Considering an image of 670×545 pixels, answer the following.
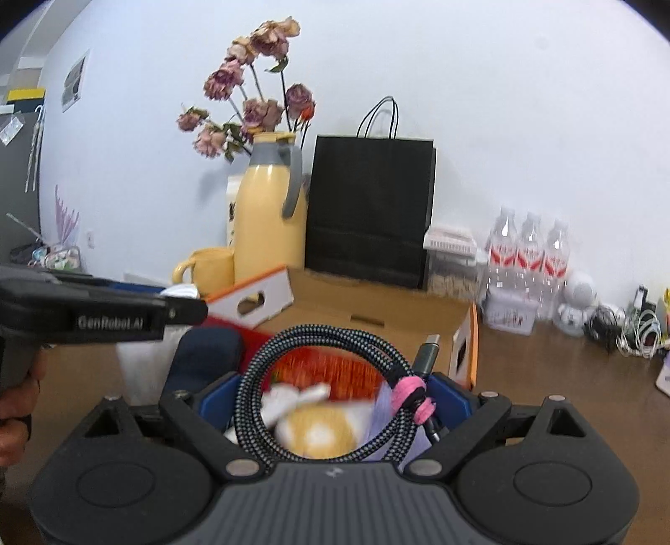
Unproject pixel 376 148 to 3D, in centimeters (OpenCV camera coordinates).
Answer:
(8.0, -30.3, 55.9)

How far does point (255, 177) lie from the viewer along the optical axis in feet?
1.69

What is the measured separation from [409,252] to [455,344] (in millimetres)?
220

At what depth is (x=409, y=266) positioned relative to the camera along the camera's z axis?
0.60 m

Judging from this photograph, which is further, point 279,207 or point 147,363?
point 279,207

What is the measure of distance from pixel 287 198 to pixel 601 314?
0.70m

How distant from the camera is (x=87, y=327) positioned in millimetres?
89

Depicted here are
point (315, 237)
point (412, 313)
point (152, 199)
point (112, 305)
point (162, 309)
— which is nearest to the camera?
point (112, 305)

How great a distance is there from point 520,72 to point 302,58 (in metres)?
0.54

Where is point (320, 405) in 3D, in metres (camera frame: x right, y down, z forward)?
(-0.012, 0.081, 0.236)

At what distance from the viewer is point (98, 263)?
128.0 centimetres

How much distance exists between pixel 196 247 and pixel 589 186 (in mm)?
1136

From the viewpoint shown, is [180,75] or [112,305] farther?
[180,75]

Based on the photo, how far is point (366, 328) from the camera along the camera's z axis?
50.5 centimetres

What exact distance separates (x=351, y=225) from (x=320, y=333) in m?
0.51

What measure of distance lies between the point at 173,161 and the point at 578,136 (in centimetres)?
118.3

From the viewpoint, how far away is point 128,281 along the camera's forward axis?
117.4 centimetres

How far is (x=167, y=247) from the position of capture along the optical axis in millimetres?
1015

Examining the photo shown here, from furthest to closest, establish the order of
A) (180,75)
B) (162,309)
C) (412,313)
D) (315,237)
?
(180,75) → (315,237) → (412,313) → (162,309)

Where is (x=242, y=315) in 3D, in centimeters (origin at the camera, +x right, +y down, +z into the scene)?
(-14.0, 2.1, 45.1)

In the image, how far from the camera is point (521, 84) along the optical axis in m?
0.47

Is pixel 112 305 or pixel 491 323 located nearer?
pixel 112 305

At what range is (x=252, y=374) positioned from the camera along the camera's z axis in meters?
0.13
